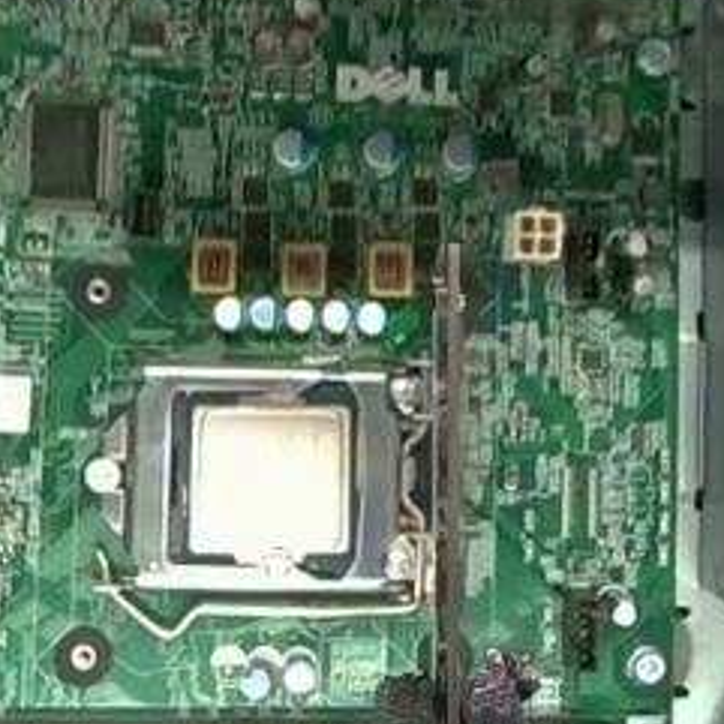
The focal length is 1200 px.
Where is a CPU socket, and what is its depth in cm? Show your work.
Location: (262, 476)
Opposite edges: (121, 480), (404, 480)
Apparent size = 404 - 121 = 283 px
Physical size ≈ 5.8 cm
Depth = focal length · physical size / apparent size = 1200 · 5.8 / 283 = 24.6 cm
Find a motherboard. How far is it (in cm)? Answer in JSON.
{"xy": [49, 365], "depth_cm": 24.8}
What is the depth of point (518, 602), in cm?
25.4
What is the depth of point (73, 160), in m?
0.25
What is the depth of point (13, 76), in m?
0.25
